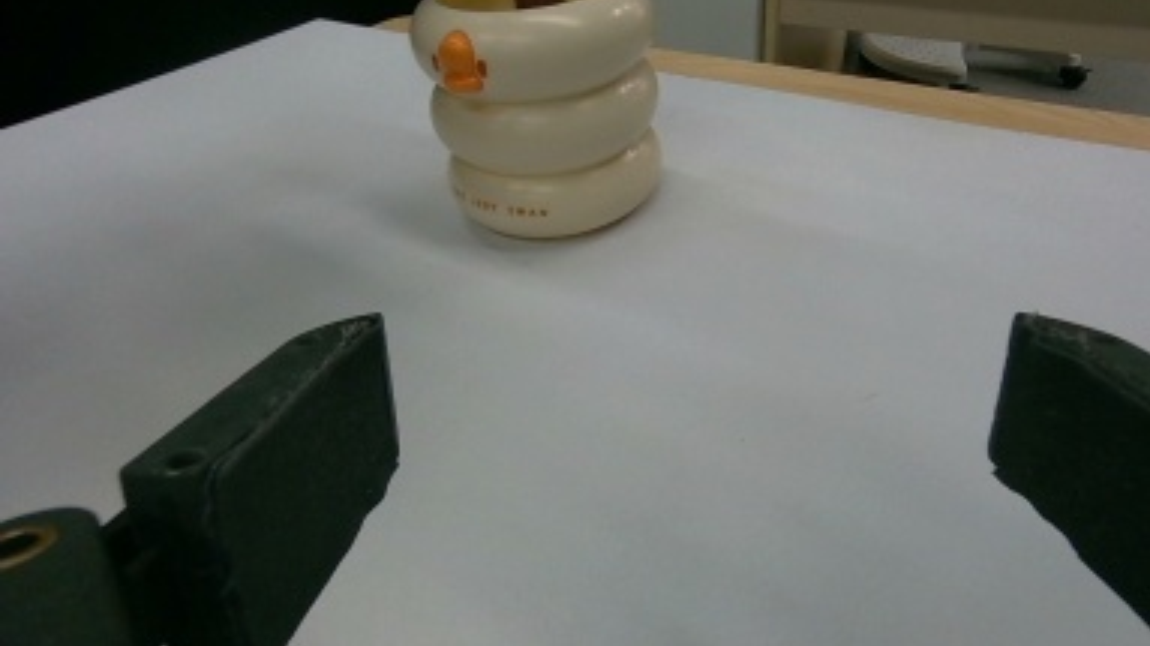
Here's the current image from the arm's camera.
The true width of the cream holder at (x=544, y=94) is 0.094 m.
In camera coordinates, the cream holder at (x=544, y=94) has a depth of 0.253 m.
